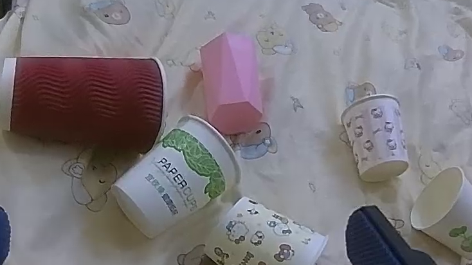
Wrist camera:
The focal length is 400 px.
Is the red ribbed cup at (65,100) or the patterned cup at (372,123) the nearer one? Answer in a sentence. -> In this photo, of the red ribbed cup at (65,100) and the patterned cup at (372,123), the one closer to the camera is the red ribbed cup.
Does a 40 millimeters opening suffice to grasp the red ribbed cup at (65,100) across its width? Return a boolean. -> false
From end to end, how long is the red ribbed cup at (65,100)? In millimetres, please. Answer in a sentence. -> The estimated length of the red ribbed cup at (65,100) is 127 millimeters.
